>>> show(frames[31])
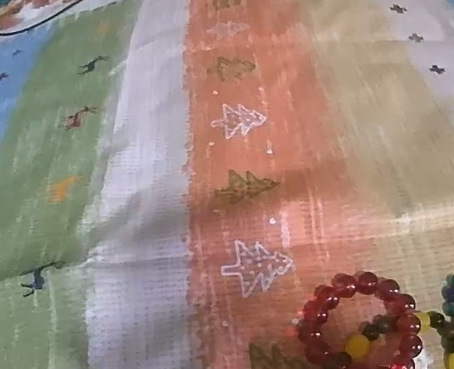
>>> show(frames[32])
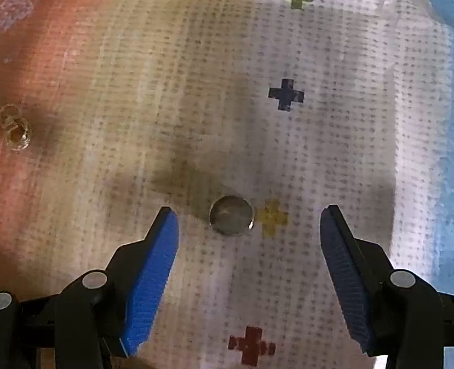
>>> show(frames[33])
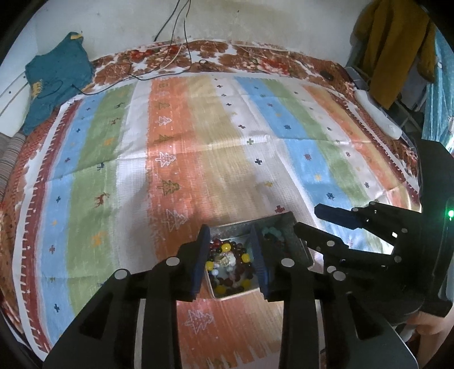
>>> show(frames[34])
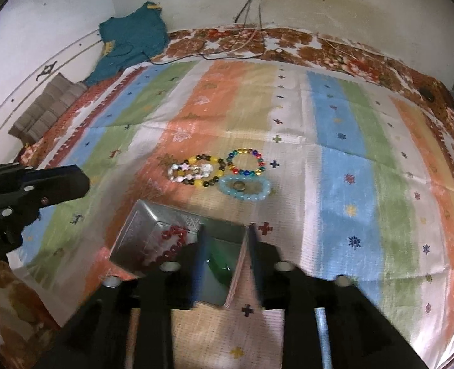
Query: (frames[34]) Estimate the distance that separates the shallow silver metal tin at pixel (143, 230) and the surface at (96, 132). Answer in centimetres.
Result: 36.4
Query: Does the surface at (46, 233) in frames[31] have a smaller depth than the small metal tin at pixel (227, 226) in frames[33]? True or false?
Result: False
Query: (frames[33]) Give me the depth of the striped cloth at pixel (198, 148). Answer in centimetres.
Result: 36.6
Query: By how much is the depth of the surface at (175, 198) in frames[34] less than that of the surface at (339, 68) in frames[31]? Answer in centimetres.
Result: 6.4
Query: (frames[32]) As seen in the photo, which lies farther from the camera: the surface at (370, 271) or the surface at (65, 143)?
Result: surface at (65, 143)
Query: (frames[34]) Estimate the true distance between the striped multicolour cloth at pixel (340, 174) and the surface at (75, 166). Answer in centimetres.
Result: 36.1
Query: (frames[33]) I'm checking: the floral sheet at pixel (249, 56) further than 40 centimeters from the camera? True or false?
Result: True
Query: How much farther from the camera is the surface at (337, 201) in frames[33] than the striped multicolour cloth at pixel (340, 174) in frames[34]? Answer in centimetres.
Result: 5.2
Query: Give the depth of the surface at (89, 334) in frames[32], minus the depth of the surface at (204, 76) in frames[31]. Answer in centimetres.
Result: -30.7
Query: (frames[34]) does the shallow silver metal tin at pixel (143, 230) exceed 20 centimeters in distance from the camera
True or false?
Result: True
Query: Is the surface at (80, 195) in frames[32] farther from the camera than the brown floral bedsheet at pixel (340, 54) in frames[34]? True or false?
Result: False
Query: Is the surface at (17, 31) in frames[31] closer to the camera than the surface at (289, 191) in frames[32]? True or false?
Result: False
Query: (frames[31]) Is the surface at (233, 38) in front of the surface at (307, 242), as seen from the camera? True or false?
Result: False
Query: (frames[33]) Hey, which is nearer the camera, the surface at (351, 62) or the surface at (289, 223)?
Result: surface at (289, 223)
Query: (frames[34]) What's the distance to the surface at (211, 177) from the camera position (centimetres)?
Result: 31.7
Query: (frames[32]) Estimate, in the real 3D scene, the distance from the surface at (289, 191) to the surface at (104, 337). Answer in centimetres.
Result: 9.7
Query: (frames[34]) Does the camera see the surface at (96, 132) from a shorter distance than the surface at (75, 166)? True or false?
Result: False
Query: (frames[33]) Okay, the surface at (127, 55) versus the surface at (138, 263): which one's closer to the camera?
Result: surface at (138, 263)
